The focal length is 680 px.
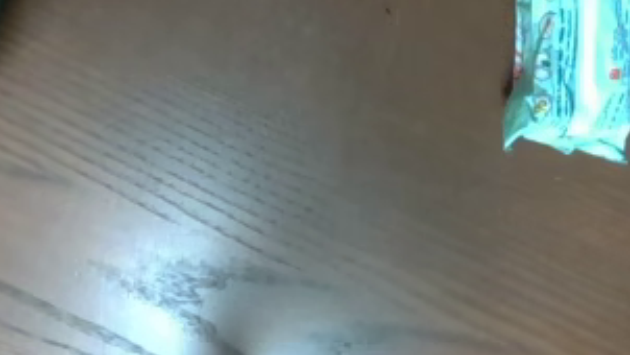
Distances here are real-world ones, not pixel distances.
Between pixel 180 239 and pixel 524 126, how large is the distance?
183 millimetres

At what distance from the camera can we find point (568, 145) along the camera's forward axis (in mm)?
324

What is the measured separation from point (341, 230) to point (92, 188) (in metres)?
0.128

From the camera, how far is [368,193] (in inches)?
13.85

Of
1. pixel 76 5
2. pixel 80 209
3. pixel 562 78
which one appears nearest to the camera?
pixel 562 78

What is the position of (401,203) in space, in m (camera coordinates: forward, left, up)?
(0.353, -0.046, -0.014)

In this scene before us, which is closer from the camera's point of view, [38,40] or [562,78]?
[562,78]

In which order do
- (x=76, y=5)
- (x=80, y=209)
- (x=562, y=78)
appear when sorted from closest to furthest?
(x=562, y=78) < (x=76, y=5) < (x=80, y=209)

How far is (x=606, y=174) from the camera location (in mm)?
349

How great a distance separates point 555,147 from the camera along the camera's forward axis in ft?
1.132

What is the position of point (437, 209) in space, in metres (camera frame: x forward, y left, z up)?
(0.354, -0.065, -0.017)

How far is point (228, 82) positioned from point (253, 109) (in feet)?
0.059

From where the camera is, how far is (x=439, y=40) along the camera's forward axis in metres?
0.335

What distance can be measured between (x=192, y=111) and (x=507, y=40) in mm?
161

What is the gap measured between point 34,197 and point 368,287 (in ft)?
0.580

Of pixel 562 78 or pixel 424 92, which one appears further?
pixel 424 92

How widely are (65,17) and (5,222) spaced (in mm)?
108

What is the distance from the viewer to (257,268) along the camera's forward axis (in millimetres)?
361

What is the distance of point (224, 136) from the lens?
34.6 centimetres

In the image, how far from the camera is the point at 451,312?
36.6cm

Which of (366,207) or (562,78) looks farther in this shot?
(366,207)

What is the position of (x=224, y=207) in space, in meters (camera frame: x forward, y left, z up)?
(0.354, 0.046, -0.016)

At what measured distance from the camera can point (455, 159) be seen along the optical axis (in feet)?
1.141
